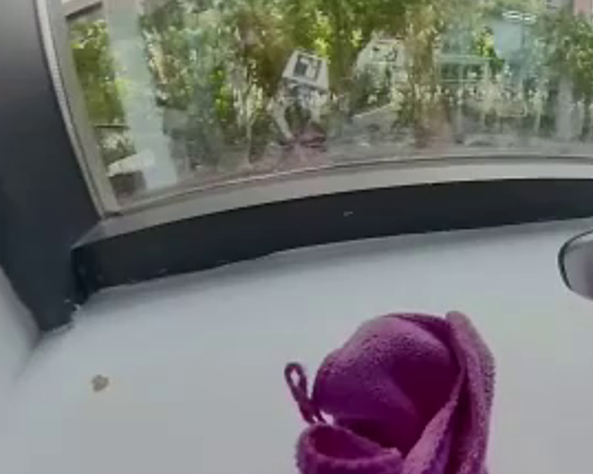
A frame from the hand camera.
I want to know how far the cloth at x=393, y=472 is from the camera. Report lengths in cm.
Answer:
It's 6.3 centimetres away.
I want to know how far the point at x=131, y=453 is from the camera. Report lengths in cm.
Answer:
It's 16.7 centimetres away.
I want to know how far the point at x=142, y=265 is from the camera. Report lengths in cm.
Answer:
It's 33.1 centimetres away.
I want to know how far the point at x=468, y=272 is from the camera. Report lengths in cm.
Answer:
It's 25.9 centimetres away.
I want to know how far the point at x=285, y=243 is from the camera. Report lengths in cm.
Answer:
It's 32.7 centimetres away.
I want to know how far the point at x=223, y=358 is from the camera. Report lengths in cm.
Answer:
It's 22.3 centimetres away.
